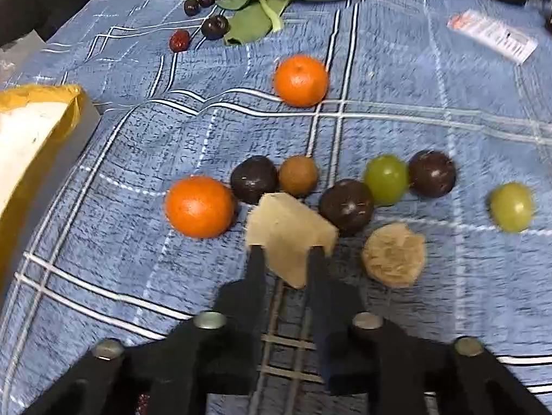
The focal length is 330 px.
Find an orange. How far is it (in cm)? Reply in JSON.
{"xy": [300, 78], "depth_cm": 20.9}
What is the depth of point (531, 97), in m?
0.198
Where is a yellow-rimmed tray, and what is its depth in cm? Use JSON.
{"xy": [16, 133], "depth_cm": 28.0}
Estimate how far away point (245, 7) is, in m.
0.336
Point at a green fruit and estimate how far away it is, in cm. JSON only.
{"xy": [385, 177], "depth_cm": 15.8}
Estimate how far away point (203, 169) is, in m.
0.205
